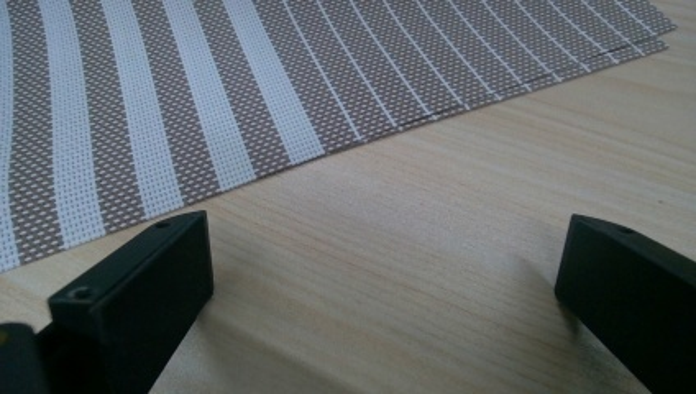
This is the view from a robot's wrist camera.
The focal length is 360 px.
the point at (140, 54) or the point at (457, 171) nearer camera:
the point at (457, 171)
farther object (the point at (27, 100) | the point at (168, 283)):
the point at (27, 100)
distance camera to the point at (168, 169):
11 cm
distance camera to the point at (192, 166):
11 cm
